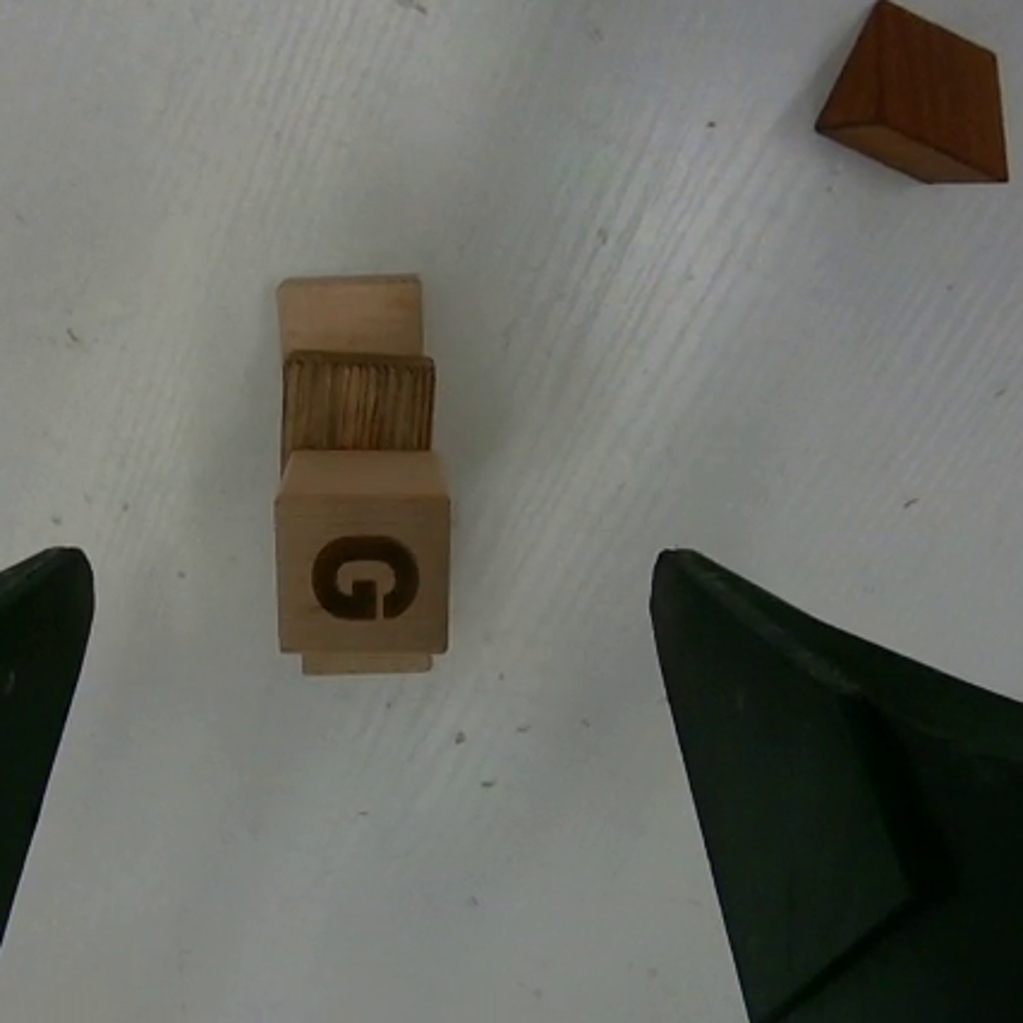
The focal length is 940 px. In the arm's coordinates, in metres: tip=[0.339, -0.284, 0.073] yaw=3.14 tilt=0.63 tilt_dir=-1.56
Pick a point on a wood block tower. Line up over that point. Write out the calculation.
Wood block tower: at (358, 477)
Spot straight below the gripper: (365, 589)
Offset right in the image ≈ -0.002 m
Offset up in the image ≈ 0.018 m
Image right, in the arm's axes = (cos(yaw), sin(yaw)) = (cos(3.14), sin(3.14)) = (-1.000, 0.002)
Image up, in the arm's axes = (-sin(yaw), cos(yaw)) = (-0.002, -1.000)
Move = offset right × image right + offset up × image up = -0.002 × (-1.000, 0.002) + 0.018 × (-0.002, -1.000) = (0.002, -0.018) m
Target = tip + move = (0.339, -0.284) + (0.002, -0.018) = (0.341, -0.302) m
Distance to move = √(0.002² + (-0.018)²) = 0.018 m
Lined up already (within 0.02 m)? 0.018 < 0.02, so yes
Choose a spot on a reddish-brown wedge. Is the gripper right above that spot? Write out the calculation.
Reddish-brown wedge: at (918, 97)
Spot straight below the gripper: (365, 589)
Offset right in the image ≈ 0.111 m
Offset up in the image ≈ 0.089 m
Image right, in the arm's axes = (cos(yaw), sin(yaw)) = (cos(3.14), sin(3.14)) = (-1.000, 0.002)
Image up, in the arm's axes = (-sin(yaw), cos(yaw)) = (-0.002, -1.000)
Move = offset right × image right + offset up × image up = 0.111 × (-1.000, 0.002) + 0.089 × (-0.002, -1.000) = (-0.111, -0.089) m
Target = tip + move = (0.339, -0.284) + (-0.111, -0.089) = (0.228, -0.373) m
Distance to move = √((-0.111)² + (-0.089)²) = 0.142 m
Lined up (within 0.02 m)? 0.142 ≥ 0.02, so no
